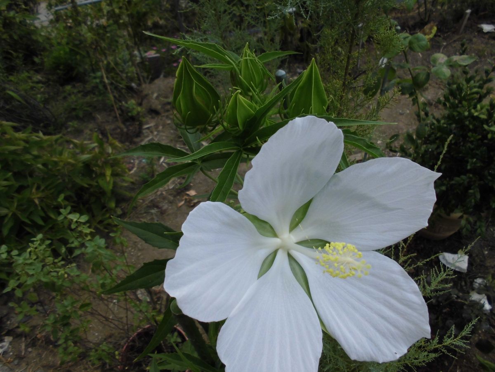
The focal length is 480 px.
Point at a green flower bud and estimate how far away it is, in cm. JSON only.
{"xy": [194, 97], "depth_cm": 31.2}
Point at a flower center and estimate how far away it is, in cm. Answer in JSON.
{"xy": [342, 260], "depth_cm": 28.7}
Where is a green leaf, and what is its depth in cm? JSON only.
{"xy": [203, 49], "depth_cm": 31.7}
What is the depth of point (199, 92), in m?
0.313
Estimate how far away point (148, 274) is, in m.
0.376
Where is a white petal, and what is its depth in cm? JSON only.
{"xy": [371, 203], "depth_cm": 29.0}
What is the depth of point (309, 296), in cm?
30.6
